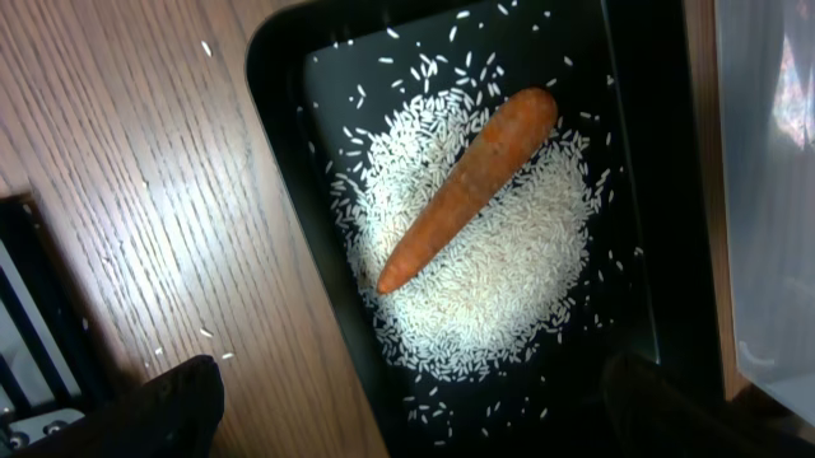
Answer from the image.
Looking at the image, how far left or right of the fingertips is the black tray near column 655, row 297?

15.1 centimetres to the right.

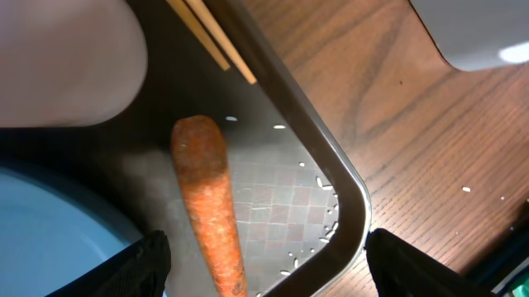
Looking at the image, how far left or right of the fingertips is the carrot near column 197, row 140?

3.2 centimetres to the left.

